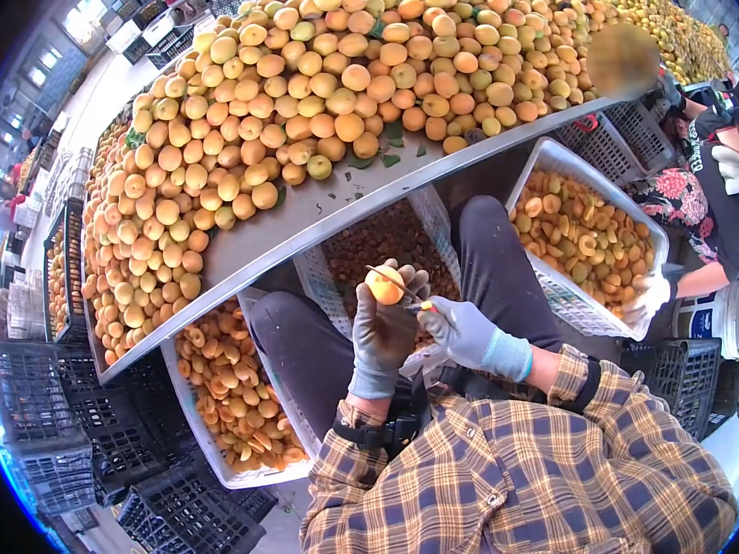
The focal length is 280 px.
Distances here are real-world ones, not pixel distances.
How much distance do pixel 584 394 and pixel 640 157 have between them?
1.155 meters

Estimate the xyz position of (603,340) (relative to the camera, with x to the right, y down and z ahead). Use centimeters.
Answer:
(84.4, 24.4, 75.4)

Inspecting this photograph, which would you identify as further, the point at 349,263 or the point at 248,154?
the point at 349,263

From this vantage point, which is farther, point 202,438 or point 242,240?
point 202,438

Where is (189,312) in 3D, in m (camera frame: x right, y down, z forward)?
(-0.334, 0.067, 0.446)

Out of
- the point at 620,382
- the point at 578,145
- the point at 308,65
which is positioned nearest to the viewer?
the point at 620,382

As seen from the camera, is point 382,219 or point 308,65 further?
point 382,219

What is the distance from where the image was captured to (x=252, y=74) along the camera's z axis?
400 millimetres

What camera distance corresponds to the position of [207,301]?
1.465ft

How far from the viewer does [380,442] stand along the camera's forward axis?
13.60 inches

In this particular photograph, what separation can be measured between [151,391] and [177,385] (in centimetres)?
42.9

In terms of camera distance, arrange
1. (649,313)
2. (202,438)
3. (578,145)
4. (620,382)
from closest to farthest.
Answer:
(620,382) < (649,313) < (202,438) < (578,145)

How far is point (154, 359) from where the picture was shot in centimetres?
90.2

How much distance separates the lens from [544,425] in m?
0.221

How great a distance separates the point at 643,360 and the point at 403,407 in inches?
37.13

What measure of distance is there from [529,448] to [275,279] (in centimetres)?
96.1

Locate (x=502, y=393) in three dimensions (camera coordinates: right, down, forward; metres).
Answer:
(0.190, 0.172, 0.357)

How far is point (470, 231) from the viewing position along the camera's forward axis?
423mm

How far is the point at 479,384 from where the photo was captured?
36.6cm

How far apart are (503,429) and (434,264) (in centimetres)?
57.6

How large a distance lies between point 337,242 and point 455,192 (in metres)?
0.422

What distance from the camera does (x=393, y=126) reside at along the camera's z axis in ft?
1.657

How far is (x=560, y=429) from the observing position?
0.682ft
